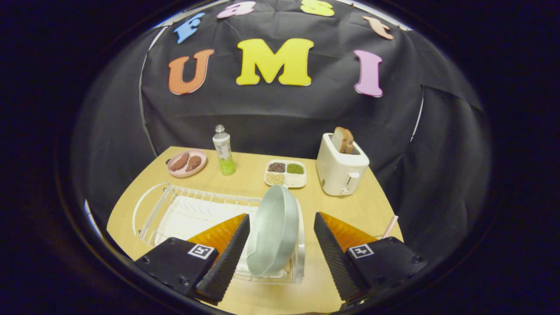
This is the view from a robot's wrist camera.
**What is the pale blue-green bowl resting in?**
The bowl is resting in the white wire rack.

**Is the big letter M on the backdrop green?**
No, the big letter M is yellow.

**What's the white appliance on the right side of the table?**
A toaster

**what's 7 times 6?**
42

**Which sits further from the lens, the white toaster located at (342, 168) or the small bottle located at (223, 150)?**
the small bottle

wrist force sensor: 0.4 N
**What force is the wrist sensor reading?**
The wrist force sensor reads 0.4 N.

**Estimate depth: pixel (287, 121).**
666 millimetres

